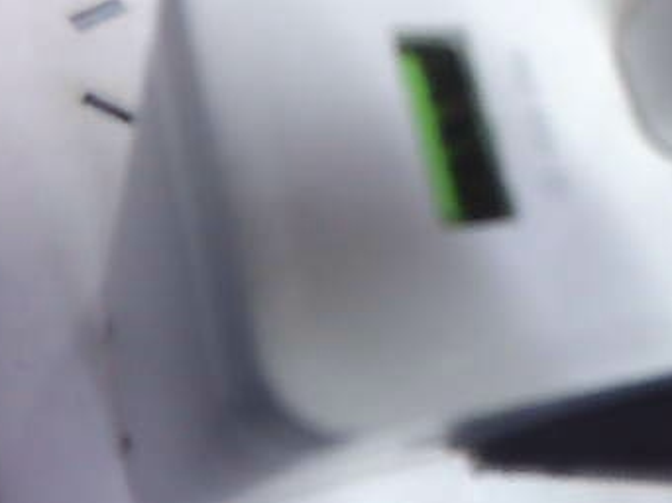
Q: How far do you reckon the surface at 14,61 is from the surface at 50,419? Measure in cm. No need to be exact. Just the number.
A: 5
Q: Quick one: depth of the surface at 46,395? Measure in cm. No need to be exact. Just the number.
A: 12
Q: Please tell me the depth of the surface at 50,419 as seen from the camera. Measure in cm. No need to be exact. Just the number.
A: 12
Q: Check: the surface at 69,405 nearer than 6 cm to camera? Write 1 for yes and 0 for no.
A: 0
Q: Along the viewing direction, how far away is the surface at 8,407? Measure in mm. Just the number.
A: 120
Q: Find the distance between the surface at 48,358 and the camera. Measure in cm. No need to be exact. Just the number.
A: 12
